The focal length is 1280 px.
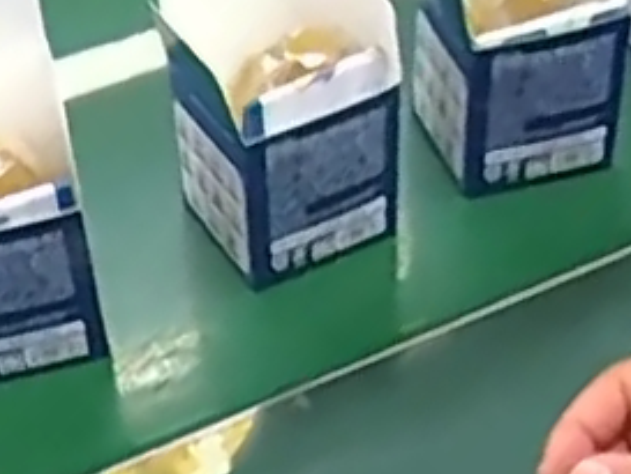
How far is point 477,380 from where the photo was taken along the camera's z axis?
56.0 cm

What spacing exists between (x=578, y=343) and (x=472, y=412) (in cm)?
6.2

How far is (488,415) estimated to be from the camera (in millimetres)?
547

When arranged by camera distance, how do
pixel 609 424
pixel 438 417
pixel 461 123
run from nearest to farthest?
pixel 609 424, pixel 438 417, pixel 461 123

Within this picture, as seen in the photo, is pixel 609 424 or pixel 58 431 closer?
pixel 609 424

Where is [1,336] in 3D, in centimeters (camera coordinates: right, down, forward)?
(-13.6, 4.3, 54.9)

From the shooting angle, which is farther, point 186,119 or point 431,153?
point 431,153

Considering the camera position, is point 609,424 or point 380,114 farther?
point 380,114

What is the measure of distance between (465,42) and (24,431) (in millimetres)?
266

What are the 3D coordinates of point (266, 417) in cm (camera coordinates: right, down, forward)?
(-2.0, 7.5, 53.7)

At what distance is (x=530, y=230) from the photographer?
2.204ft

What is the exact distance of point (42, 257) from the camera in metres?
0.525

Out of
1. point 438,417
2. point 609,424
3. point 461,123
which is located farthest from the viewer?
point 461,123

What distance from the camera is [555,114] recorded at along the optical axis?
0.620m

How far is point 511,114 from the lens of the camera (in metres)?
0.617

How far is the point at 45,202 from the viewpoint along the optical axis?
512 millimetres

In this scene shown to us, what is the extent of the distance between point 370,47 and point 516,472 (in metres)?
0.192

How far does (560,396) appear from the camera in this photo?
553mm

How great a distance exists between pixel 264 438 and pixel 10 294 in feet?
0.400

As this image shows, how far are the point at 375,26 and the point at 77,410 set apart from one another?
0.712ft

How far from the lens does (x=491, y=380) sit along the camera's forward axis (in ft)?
1.839

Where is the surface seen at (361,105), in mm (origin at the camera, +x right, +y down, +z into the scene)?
(20, -57, 558)

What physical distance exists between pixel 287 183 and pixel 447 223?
14.6 cm
